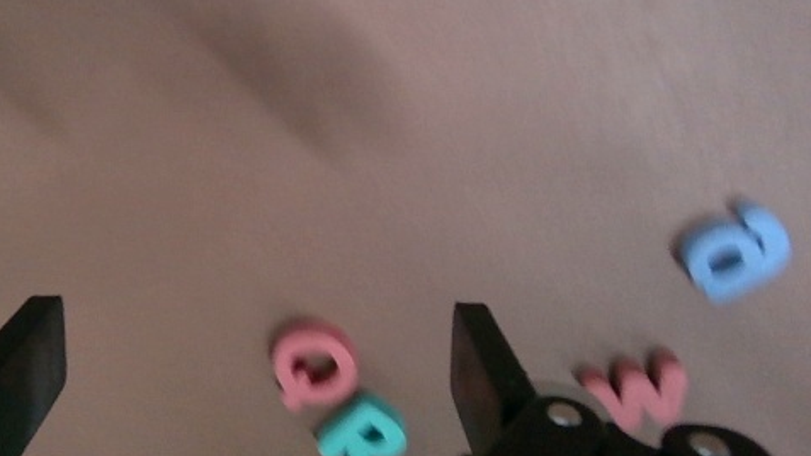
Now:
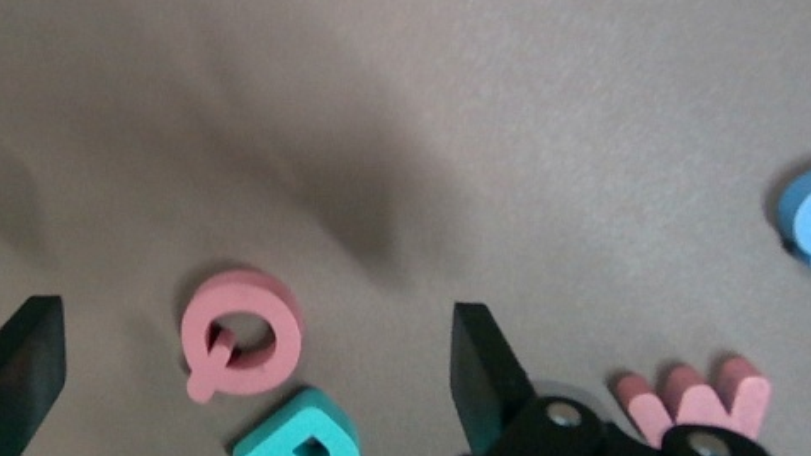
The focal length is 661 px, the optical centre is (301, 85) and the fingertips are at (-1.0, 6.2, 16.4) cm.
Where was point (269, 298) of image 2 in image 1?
[330, 340]
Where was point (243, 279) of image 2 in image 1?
[312, 328]
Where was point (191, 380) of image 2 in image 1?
[284, 396]
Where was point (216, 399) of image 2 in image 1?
[304, 407]
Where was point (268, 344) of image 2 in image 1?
[334, 370]
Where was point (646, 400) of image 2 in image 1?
[603, 388]
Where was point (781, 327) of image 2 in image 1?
[690, 336]
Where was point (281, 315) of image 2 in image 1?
[339, 351]
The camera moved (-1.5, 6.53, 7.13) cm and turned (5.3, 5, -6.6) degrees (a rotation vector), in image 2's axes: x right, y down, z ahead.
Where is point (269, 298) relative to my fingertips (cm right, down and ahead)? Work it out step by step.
Same point in image 1: (330, 340)
Lens distortion: small
Without the rotation = (330, 340) rotated by (-5.3, -5, 6.6) degrees = (238, 412)
Parallax in y = 412 - 298 = 114 px
Pixels from centre = 412 - 85 = 327 px
Depth = (focal length * move down - pixels from centre * move ahead) / parallax = (661 * 6.53 - 327 * 7.13) / 114 = (4316.33 - 2331.51) / 114 = 1984.82 / 114 = 17.4 cm
Right of the camera = (x - centre x) * depth / focal length = (269 - 301) * 17.4 / 661 = -0.8 cm
Down from the camera = (y - centre y) * depth / focal length = (298 - 85) * 17.4 / 661 = 5.6 cm
Offset = (right, down, depth) - fingertips = (-0.8, 5.6, 17.4) - (-1.0, 6.2, 16.4) = (0.2, -0.6, 1.0) cm
Between the fingers? maybe
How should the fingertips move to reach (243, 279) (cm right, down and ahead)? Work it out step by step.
Same point in image 1: (312, 328)
Lens distortion: small
Without the rotation = (312, 328) rotated by (-5.3, -5, 6.6) degrees = (221, 397)
Parallax in y = 397 - 279 = 118 px
Pixels from centre = 397 - 85 = 312 px
Depth = (focal length * move down - pixels from centre * move ahead) / parallax = (661 * 6.53 - 312 * 7.13) / 118 = (4316.33 - 2224.56) / 118 = 2091.77 / 118 = 17.7 cm
Right of the camera = (x - centre x) * depth / focal length = (243 - 301) * 17.7 / 661 = -1.6 cm
Down from the camera = (y - centre y) * depth / focal length = (279 - 85) * 17.7 / 661 = 5.2 cm
Offset = (right, down, depth) - fingertips = (-1.6, 5.2, 17.7) - (-1.0, 6.2, 16.4) = (-0.6, -1.0, 1.3) cm
Between the fingers? maybe
